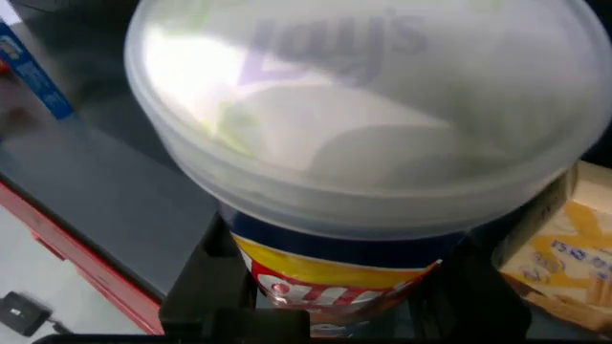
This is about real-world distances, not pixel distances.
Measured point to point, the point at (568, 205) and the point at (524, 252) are five centimetres apart.
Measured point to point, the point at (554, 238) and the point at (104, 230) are forty-three centimetres apart.
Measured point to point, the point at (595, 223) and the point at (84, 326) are one hundred forty-nine centimetres apart.
